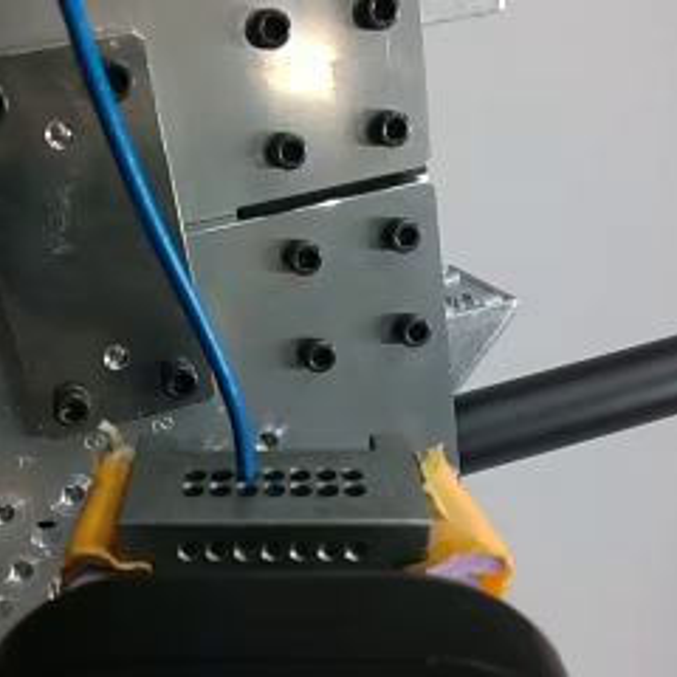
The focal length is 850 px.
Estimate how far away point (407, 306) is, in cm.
25.3
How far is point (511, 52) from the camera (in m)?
0.276
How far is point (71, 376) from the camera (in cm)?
23.0
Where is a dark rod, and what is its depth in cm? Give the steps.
Pixel: (644, 373)
Edge pixels: (648, 344), (668, 415)
Apparent size = sqrt((668 - 648)^2 + (415 - 344)^2) = 74 px
Physical size ≈ 2.8 cm
Distance = focal length * physical size / apparent size = 850 * 2.8 / 74 = 32.2 cm
